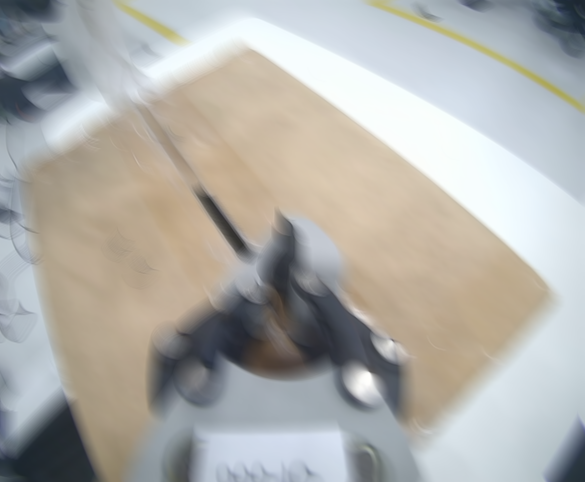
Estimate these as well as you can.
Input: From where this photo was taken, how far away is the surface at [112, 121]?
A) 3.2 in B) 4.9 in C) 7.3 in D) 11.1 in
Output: C
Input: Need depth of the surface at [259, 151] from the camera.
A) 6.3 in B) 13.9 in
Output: A
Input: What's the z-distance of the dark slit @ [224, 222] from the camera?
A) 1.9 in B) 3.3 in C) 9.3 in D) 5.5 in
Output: D
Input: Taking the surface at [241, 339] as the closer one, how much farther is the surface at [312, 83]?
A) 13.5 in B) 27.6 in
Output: A
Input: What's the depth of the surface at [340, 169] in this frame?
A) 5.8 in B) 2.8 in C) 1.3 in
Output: A
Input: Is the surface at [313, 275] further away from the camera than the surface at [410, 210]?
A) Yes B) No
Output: B
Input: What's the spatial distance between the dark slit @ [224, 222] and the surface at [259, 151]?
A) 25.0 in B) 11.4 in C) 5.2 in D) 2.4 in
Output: D
